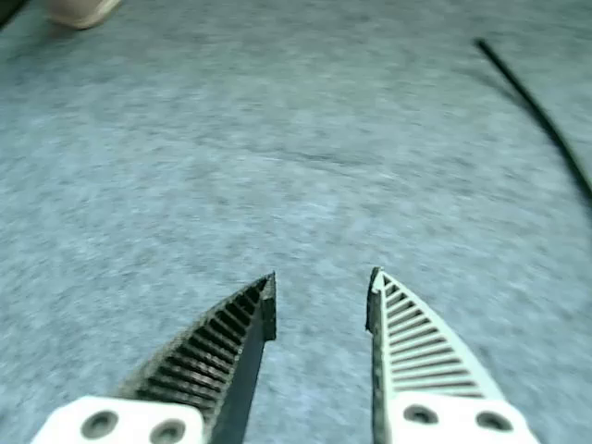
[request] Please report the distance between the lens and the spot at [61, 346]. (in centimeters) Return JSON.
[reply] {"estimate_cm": 21.5}
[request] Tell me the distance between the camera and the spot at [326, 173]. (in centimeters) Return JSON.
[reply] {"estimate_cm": 22.5}
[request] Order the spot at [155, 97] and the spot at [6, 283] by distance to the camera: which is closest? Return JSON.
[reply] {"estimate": "spot at [6, 283]"}
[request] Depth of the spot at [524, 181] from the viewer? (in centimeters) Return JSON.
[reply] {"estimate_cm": 19.5}
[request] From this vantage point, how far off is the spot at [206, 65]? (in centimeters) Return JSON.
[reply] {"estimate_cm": 29.7}
